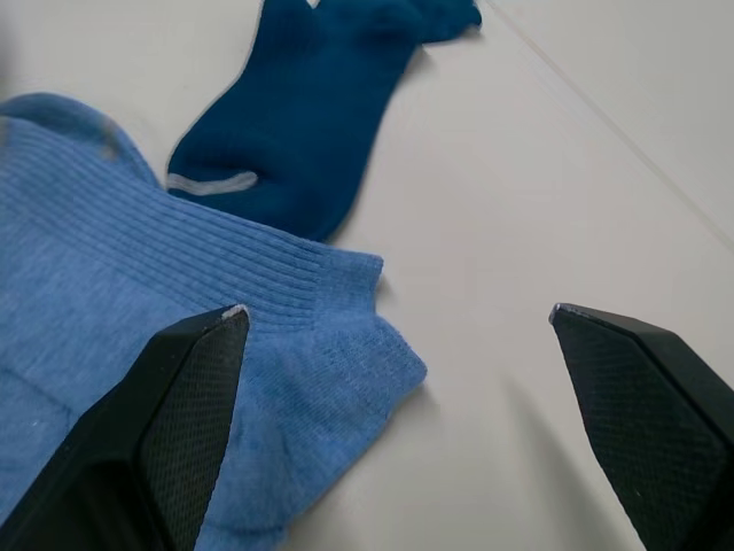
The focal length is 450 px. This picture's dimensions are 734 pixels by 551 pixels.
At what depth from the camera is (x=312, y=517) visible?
12.7 cm

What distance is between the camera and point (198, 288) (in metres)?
0.153

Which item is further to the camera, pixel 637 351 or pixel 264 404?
pixel 264 404

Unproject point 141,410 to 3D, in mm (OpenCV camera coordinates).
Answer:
(-30, 18, 61)

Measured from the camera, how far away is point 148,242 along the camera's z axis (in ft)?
0.525

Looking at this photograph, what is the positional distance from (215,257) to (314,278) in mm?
36

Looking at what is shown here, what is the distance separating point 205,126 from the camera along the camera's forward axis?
200 mm

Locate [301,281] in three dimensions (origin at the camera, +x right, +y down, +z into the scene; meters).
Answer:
(-0.022, 0.002, 0.158)

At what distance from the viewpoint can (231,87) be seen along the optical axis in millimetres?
223

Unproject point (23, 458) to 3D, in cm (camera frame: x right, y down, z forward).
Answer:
(-9.3, 5.0, 12.2)

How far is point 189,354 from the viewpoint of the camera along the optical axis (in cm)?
7.1

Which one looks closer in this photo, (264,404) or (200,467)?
(200,467)

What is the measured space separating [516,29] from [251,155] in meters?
0.246

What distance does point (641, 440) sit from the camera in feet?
0.233

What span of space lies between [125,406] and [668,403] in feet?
0.255

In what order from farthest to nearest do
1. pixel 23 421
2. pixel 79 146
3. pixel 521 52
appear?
pixel 521 52
pixel 79 146
pixel 23 421

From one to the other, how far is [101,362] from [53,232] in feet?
0.197

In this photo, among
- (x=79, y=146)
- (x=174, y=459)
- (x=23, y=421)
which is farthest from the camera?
(x=79, y=146)

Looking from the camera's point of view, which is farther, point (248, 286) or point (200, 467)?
point (248, 286)

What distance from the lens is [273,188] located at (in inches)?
7.36

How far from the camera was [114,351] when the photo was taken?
0.442 ft

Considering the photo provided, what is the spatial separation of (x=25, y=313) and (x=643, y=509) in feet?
0.554

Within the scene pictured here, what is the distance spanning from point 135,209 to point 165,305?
44mm
